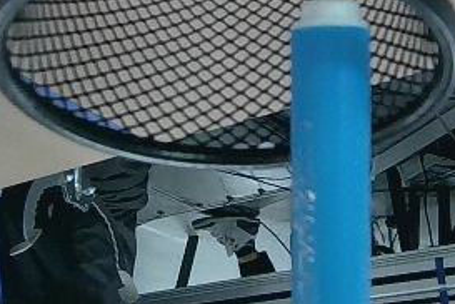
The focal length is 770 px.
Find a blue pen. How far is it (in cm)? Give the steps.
Location: (329, 263)
Endpoints: (290, 239), (369, 239)
Apparent size = 369 - 290 = 79 px
Physical size ~ 1.3 cm
Depth = focal length * physical size / apparent size = 770 * 1.3 / 79 = 12.7 cm
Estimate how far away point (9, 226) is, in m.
0.994
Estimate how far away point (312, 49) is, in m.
0.127
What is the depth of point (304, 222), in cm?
13.0
